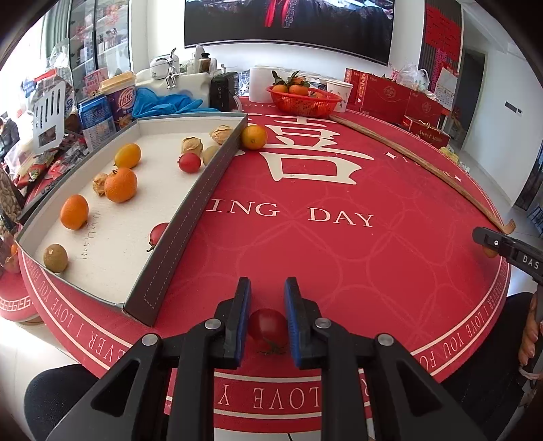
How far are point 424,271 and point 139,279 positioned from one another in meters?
0.210

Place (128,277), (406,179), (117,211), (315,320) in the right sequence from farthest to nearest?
(406,179) > (117,211) > (128,277) > (315,320)

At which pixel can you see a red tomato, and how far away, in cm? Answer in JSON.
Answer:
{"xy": [267, 326], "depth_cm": 9.8}

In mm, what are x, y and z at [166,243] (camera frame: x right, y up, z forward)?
(-61, -7, 116)

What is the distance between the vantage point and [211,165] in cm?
17.0

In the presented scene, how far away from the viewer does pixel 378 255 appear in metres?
0.153

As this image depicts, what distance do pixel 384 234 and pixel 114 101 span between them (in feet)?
1.520

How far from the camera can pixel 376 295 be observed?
12.9cm

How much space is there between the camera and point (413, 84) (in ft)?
3.367

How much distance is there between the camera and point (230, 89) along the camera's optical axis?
33.3cm

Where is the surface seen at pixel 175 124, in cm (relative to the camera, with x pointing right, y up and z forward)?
(-15.0, 17.7, 28.8)

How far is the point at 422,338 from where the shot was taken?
103 millimetres

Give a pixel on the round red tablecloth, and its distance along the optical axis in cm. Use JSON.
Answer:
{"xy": [339, 257], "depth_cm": 15.1}

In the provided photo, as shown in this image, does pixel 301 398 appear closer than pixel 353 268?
Yes

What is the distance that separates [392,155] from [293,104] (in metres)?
0.216

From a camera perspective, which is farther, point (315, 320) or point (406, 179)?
point (406, 179)

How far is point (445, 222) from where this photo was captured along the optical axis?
0.617 feet

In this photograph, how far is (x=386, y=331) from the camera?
110 mm

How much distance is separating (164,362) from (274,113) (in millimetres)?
460

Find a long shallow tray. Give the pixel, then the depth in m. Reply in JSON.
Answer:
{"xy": [176, 244], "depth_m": 0.132}
